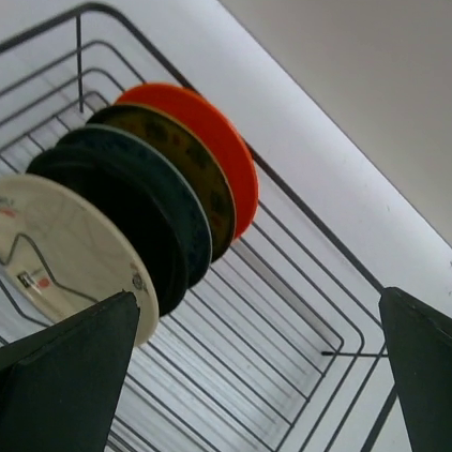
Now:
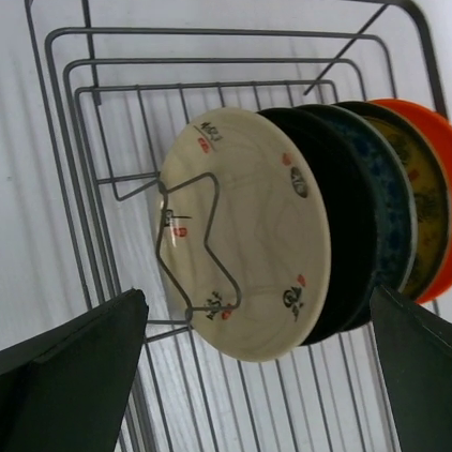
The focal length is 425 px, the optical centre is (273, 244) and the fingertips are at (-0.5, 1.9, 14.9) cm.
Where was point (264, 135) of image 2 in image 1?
[37, 186]
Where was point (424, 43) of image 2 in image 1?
[128, 26]
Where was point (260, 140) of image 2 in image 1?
[37, 191]
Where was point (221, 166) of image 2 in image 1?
[29, 220]
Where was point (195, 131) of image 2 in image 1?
out of view
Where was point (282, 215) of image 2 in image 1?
[90, 233]
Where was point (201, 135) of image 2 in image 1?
out of view
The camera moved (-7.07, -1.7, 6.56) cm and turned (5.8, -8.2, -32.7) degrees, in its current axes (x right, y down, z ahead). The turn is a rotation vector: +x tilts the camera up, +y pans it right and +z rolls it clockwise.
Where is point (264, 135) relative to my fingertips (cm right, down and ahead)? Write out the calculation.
Match in image 1: (37, 186)
Lens distortion: small
Corrected for the turn = (37, 186) rotated by (-5.8, 8.2, 32.7) degrees = (163, 137)
Shift in x = 163 - 264 = -101 px
Pixels from centre = 163 - 273 = -110 px
Depth = (focal length × move right - pixels from centre × move ahead) / shift = (425 × (-7.07) - (-110) × 6.56) / (-101) = (-3004.75 - (-721.6)) / (-101) = -2283.15 / (-101) = 22.6 cm
Right of the camera = (x - centre x) × depth / focal length = (264 - 273) × 22.6 / 425 = -0.5 cm
Down from the camera = (y - centre y) × depth / focal length = (135 - 244) × 22.6 / 425 = -5.8 cm
From the fingertips = (right, down, depth) - fingertips = (-0.5, -5.8, 22.6) - (-0.5, 1.9, 14.9) = (0.0, -7.7, 7.7) cm
Would the fingertips close on that exact spot? no
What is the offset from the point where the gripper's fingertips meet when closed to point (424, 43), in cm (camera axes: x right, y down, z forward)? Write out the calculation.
Match in image 1: (128, 26)
Lens distortion: small
Corrected for the turn = (128, 26) rotated by (-5.8, 8.2, 32.7) degrees = (314, 55)
Shift in x = 314 - 424 = -110 px
Pixels from centre = 314 - 273 = 41 px
Depth = (focal length × move right - pixels from centre × move ahead) / shift = (425 × (-7.07) - 41 × 6.56) / (-110) = (-3004.75 - 268.96) / (-110) = -3273.71 / (-110) = 29.8 cm
Right of the camera ≈ 10.7 cm
Down from the camera ≈ -14.2 cm
From the fingertips = (right, down, depth) - fingertips = (10.7, -14.2, 29.8) - (-0.5, 1.9, 14.9) = (11.2, -16.1, 14.9) cm
Would the fingertips close on that exact spot? no
